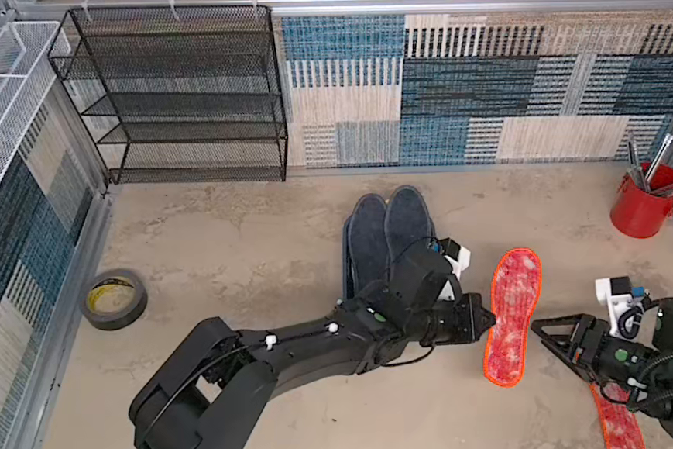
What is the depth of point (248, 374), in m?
0.505
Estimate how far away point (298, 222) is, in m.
1.150
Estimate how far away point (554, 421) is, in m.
0.896
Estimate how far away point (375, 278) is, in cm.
102.3
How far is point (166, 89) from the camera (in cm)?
110.9
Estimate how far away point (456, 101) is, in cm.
115.2
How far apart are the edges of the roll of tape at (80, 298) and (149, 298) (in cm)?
12.1
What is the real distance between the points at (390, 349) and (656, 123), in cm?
84.2
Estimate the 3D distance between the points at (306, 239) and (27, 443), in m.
0.567
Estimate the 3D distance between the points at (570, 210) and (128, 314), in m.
0.849
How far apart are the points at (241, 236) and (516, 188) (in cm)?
56.3
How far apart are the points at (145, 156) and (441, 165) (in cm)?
62.8
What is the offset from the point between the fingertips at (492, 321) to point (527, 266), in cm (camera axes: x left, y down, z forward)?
-7.1, -7.8, 6.1
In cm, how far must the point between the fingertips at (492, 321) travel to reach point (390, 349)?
25.3
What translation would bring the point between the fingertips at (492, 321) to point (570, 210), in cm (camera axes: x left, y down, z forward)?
-22.1, -17.4, 29.2
